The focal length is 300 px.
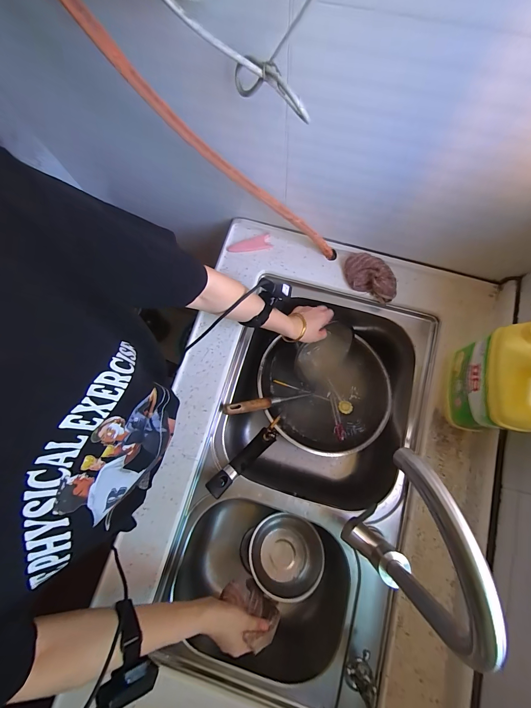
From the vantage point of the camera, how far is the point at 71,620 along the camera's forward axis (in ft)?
1.230

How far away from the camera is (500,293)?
24.07 inches

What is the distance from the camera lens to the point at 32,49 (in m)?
0.465

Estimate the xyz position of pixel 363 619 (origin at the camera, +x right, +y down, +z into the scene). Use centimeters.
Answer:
(17.0, 46.0, 52.2)

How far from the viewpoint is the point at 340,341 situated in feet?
2.460

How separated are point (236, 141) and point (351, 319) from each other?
0.436m

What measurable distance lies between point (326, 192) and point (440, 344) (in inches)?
14.74

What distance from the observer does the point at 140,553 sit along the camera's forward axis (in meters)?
0.532

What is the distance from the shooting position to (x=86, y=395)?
0.251 metres

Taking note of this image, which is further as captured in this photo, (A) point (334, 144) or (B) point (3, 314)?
(A) point (334, 144)

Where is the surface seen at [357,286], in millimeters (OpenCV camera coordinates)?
(192, -142, 631)

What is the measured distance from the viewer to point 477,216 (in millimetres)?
488

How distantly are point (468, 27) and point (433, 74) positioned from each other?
0.047 metres

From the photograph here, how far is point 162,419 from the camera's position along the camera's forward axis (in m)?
0.395

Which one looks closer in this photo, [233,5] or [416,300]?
[233,5]

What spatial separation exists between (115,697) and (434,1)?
83.4cm

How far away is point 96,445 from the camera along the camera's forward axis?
0.277m

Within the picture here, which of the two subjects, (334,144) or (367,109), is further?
(334,144)

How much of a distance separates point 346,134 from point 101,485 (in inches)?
21.45

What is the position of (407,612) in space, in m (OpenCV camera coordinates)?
(0.233, 0.423, 0.494)

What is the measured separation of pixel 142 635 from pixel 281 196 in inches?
28.50

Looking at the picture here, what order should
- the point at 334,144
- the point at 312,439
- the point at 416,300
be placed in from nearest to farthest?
the point at 334,144 → the point at 416,300 → the point at 312,439

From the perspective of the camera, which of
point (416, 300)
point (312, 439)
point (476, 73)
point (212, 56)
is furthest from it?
point (312, 439)
